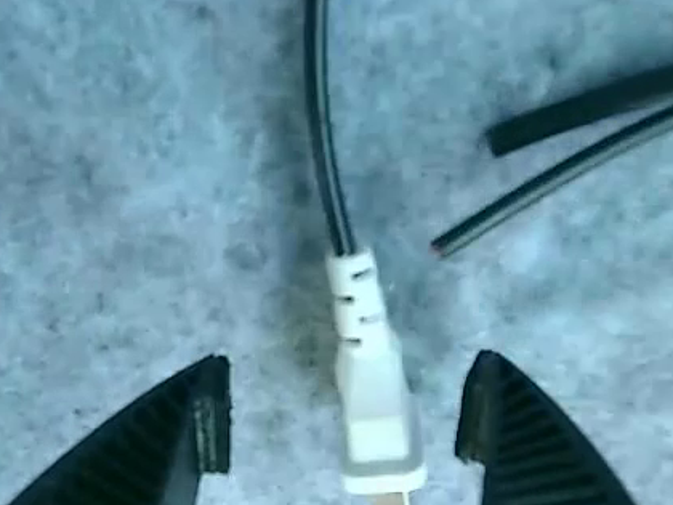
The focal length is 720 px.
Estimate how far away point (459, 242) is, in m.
0.119
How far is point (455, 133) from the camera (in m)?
0.112
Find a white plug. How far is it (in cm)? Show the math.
Location: (382, 468)
Opposite edges: (342, 398), (409, 393)
Size in pixels = sqrt((409 - 342)**2 + (398 - 393)**2) = 67 px
Real size ~ 1.2 cm
Depth = focal length * real size / size in pixels = 720 * 1.2 / 67 = 12.9 cm
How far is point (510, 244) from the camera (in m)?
0.121
